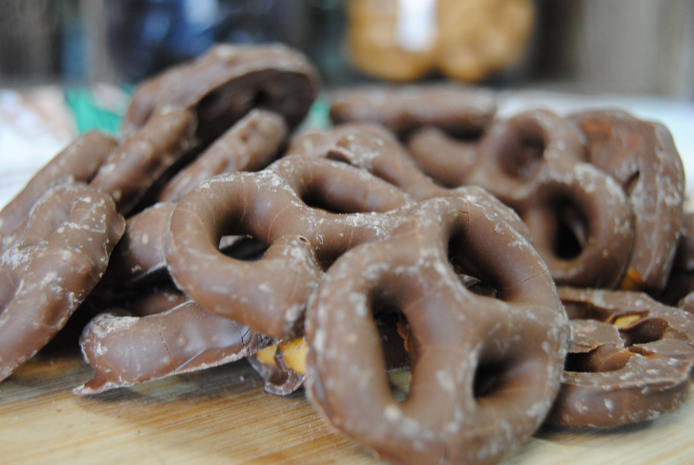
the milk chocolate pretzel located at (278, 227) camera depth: 0.145 metres.
